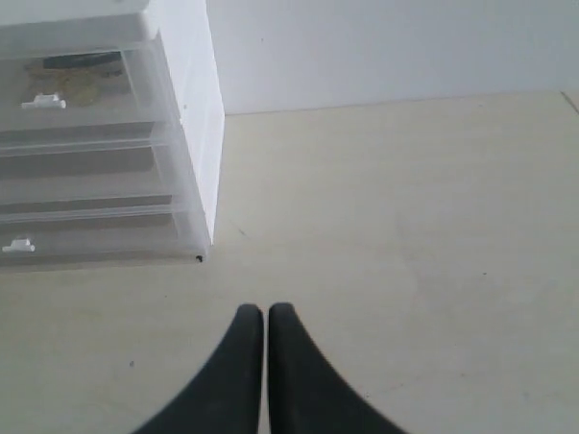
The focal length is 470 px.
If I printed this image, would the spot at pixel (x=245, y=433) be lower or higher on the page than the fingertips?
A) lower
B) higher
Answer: A
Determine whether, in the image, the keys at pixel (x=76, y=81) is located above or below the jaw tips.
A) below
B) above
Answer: B
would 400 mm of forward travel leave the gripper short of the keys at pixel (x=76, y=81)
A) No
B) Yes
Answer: A
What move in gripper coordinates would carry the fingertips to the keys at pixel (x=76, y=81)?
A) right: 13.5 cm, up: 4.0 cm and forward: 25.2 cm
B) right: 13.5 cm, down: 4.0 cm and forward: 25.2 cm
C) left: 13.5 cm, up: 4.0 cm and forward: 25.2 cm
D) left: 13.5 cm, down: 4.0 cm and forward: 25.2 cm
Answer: C
